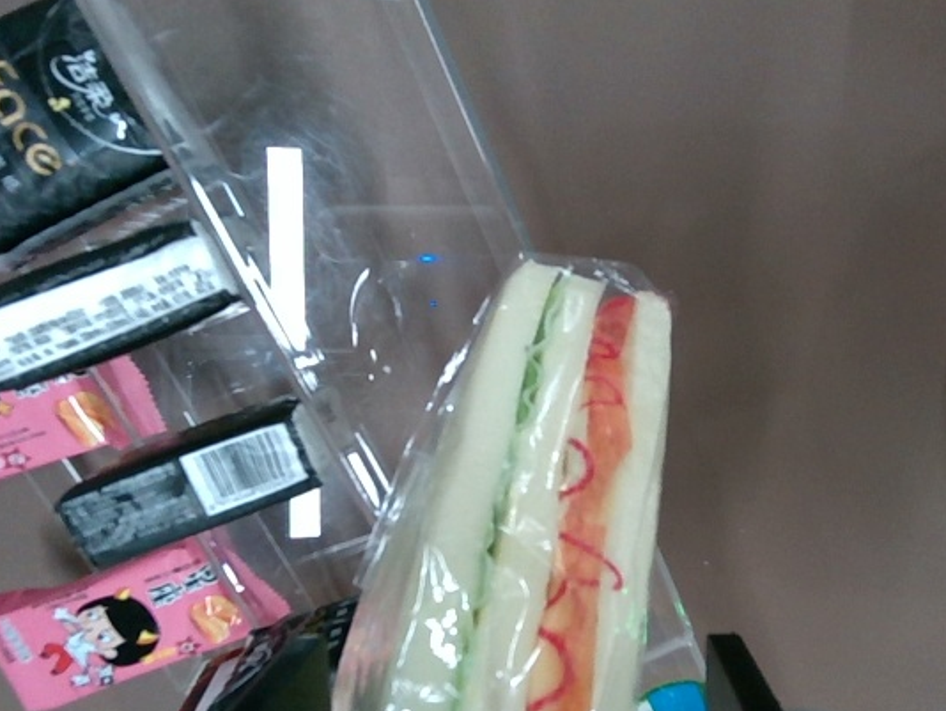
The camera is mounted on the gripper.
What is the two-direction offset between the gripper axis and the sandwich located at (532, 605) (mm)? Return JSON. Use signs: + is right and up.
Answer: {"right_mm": 3, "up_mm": 17}
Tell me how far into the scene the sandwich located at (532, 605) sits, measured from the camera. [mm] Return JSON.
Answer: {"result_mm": 136}
